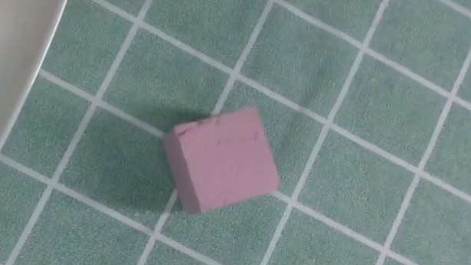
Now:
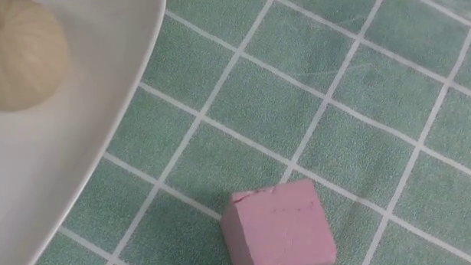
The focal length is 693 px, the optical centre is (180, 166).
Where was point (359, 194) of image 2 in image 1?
[301, 104]
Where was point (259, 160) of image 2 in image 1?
[201, 70]
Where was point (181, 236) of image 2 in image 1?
[121, 156]
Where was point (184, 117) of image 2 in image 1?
[120, 24]
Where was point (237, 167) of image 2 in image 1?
[177, 79]
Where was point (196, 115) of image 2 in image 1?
[133, 21]
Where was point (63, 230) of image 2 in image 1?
out of view
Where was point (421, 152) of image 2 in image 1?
[365, 54]
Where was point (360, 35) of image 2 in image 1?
out of view
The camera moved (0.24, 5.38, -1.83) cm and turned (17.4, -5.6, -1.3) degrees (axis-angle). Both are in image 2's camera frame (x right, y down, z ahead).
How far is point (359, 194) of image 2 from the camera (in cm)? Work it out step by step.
Same point in image 1: (301, 104)
Lens distortion: small
With the camera's turn undone = (301, 104) rotated by (-17.4, 5.6, 1.3) degrees = (375, 322)
Disparity in y = 322 - 194 = 128 px
Pixels from centre = 322 - 166 = 156 px
Depth = (focal length * move down - pixels from centre * move ahead) / disparity = (693 * 5.38 - 156 * (-1.83)) / 128 = (3728.34 - (-285.48)) / 128 = 4013.82 / 128 = 31.4 cm
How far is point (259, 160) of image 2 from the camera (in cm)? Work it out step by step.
Same point in image 1: (201, 70)
Lens distortion: small
With the camera's turn undone = (201, 70) rotated by (-17.4, 5.6, 1.3) degrees = (270, 284)
Disparity in y = 284 - 160 = 124 px
Pixels from centre = 284 - 166 = 118 px
Depth = (focal length * move down - pixels from centre * move ahead) / disparity = (693 * 5.38 - 118 * (-1.83)) / 124 = (3728.34 - (-215.94)) / 124 = 3944.28 / 124 = 31.8 cm
